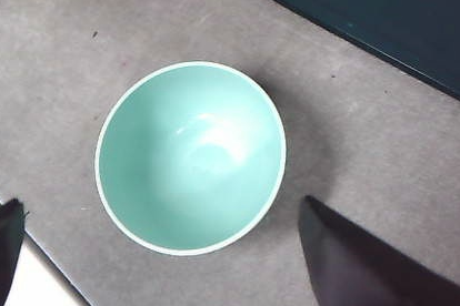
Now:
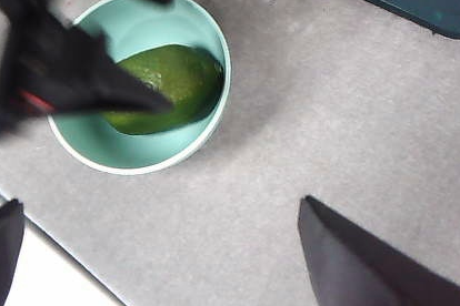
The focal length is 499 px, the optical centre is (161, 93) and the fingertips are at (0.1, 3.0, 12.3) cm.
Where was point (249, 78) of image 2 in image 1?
[303, 157]
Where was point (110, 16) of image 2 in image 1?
[163, 87]
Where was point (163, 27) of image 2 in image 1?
[215, 101]
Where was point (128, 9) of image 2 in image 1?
[180, 81]
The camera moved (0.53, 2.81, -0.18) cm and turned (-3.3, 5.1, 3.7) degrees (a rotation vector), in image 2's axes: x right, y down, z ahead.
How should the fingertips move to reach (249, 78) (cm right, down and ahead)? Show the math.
In image 1: (303, 157)
Lens distortion: small
With the camera's turn undone = (303, 157) rotated by (3.3, -5.1, -3.7) degrees = (258, 119)
Disparity in y = 119 − 78 = 41 px
Pixels from centre = 119 − 93 = 26 px
Depth = (focal length × move down − pixels from centre × move ahead) / disparity = (499 × 2.81 − 26 × (-0.18)) / 41 = (1402.19 − (-4.68)) / 41 = 1406.87 / 41 = 34.3 cm
Right of the camera = (x − centre x) × depth / focal length = (249 − 161) × 34.3 / 499 = 6.0 cm
Down from the camera = (y − centre y) × depth / focal length = (78 − 93) × 34.3 / 499 = -1.0 cm
From the fingertips = (right, down, depth) − fingertips = (6.0, -1.0, 34.3) − (0.1, 3.0, 12.3) = (5.9, -4.0, 22.0) cm
Between the fingers? no
